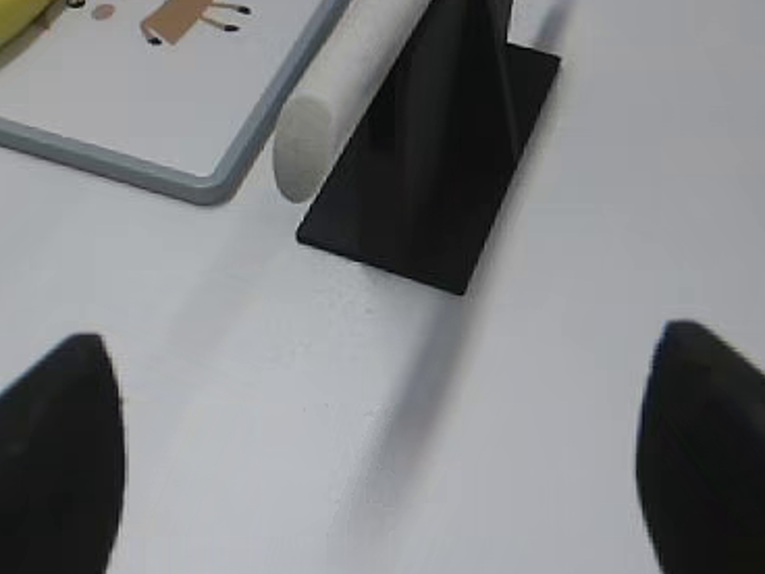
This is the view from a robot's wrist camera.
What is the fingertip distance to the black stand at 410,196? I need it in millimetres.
Estimated at 288 mm.
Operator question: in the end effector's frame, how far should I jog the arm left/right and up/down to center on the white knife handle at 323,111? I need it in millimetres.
You'd move 15 mm to the left and 22 mm down.
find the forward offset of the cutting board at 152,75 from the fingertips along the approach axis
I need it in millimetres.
379 mm.
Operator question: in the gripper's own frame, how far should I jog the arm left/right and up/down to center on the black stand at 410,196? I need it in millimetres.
The in-plane displacement from the gripper axis to the black stand at 410,196 amounts to 13 mm to the right and 95 mm down.
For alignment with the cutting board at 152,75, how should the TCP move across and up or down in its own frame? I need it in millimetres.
The alignment correction needed for the cutting board at 152,75 in the gripper's own frame is 108 mm to the left and 77 mm down.
